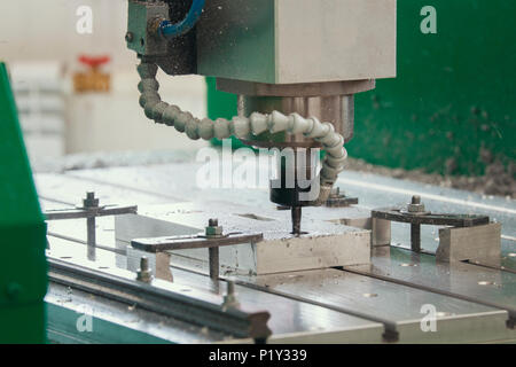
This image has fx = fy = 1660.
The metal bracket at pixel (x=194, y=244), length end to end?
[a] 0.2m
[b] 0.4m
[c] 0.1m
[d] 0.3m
a
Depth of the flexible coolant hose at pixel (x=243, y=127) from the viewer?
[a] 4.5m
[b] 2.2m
b
